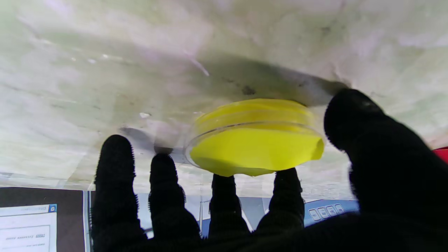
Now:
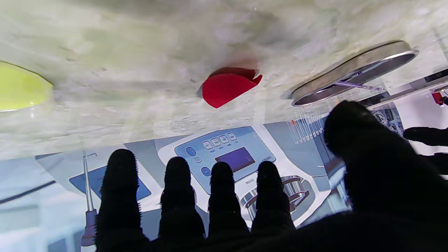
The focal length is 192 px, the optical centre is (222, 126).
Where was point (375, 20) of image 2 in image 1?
out of view
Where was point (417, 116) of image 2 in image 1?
out of view
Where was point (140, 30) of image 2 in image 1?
out of view
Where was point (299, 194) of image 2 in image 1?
out of view
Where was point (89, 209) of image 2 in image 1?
out of view
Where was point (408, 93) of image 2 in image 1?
out of view
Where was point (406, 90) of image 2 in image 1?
out of view
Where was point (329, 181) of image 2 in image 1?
out of view
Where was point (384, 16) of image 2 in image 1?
out of view
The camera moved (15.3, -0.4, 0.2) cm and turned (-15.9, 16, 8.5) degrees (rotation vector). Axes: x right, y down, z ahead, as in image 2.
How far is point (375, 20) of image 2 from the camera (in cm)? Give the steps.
Match in image 1: out of view, so can't triangulate
Depth: about 18.5 cm
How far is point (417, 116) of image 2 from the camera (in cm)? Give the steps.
Match in image 1: out of view, so can't triangulate
Depth: about 272.6 cm
